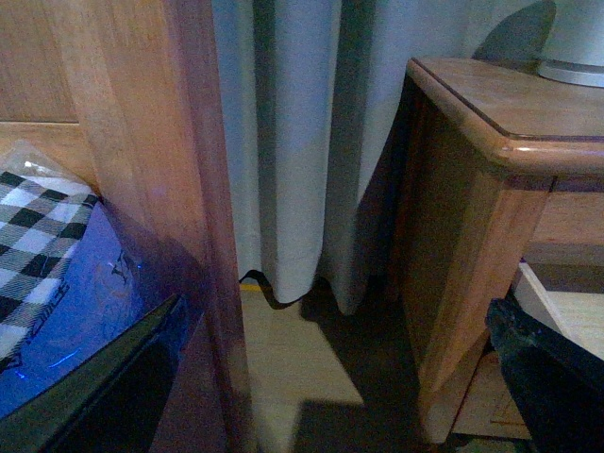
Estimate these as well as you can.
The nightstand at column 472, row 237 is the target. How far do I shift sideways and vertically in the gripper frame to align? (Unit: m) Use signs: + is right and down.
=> [0.158, 0.119]
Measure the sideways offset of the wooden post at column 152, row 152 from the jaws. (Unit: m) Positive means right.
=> -0.099
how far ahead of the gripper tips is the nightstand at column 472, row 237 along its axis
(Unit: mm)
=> 238
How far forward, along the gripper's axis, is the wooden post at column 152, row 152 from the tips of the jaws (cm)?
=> 14.4
